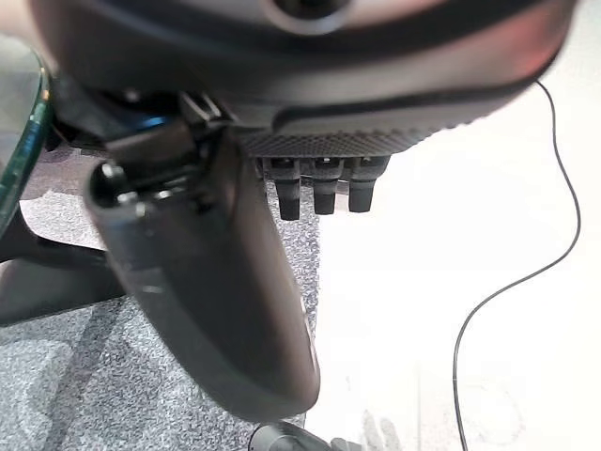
distance camera the spot at pixel (176, 398)
I need it in meters. Just the number.
=> 0.451
how far the spot at pixel (50, 388) from the spot at pixel (86, 32)
I need it in meters. Just the number.
=> 0.644
Is the spot at pixel (86, 32) farther from the camera than the spot at pixel (472, 226), or is it the other way around?
=> spot at pixel (472, 226)
I'm trying to figure out if the spot at pixel (284, 365) or the spot at pixel (413, 297) is closer to the camera. Which?
=> spot at pixel (284, 365)
Could you estimate how far the spot at pixel (50, 388) is from the camera in meters? Just the number.
=> 0.467
Estimate the camera's range to the spot at pixel (238, 156). I need it in meters. Just the number.
=> 0.061
Distance, the spot at pixel (176, 398) to the spot at pixel (284, 365) in meters? Just the number.
=> 0.480
